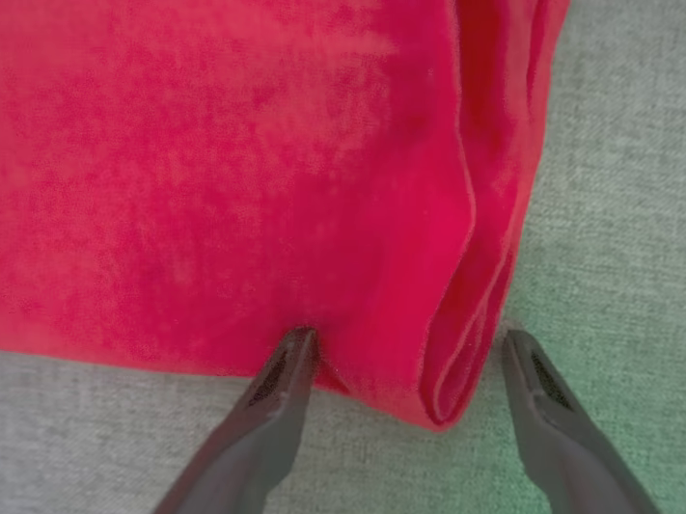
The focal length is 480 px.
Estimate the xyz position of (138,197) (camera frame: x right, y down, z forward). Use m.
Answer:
(-0.040, -0.012, 0.098)

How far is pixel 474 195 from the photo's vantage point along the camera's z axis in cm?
8.8

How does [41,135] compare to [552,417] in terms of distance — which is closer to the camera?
[552,417]

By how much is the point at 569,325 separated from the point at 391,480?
0.164ft

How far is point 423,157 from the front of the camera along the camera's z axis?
0.090 m

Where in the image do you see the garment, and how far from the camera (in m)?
(123,153), 0.098 m

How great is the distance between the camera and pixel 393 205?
0.302 feet

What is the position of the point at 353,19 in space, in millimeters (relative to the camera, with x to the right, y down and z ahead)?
(2, -46, 92)

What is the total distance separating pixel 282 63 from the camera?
94 mm

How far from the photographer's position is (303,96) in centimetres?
9.4

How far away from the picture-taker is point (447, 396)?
9.4 centimetres

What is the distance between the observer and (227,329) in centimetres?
9.8

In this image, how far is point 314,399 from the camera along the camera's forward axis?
3.96 inches

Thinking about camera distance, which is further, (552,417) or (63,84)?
(63,84)

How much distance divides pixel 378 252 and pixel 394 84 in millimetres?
33

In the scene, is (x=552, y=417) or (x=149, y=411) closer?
(x=552, y=417)

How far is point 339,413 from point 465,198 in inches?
2.03
